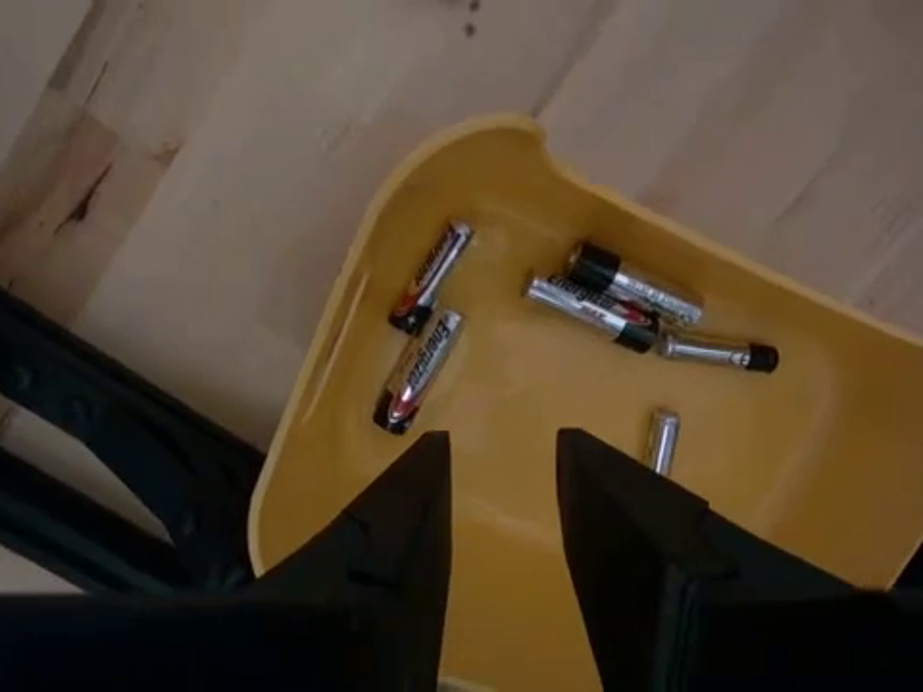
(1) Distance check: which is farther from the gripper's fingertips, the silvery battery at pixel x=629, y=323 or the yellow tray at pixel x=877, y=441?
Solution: the yellow tray
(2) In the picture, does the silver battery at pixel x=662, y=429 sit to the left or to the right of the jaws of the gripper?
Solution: right
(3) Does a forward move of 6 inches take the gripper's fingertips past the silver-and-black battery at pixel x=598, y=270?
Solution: yep
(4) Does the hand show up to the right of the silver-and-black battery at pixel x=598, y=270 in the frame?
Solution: nope
